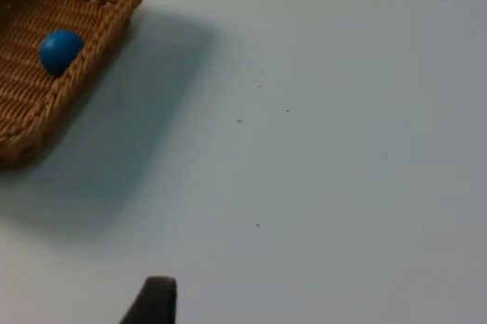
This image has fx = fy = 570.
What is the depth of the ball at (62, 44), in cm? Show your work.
Real size ≈ 4.6 cm
Endpoints: (44, 67), (73, 32)
Size in pixels = √((73 − 44)² + (67 − 32)²) = 45 px
Depth = focal length × real size / size in pixels = 570 × 4.6 / 45 = 58.3 cm
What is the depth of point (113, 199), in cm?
47.0
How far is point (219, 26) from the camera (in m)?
0.64
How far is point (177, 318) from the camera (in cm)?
40.3
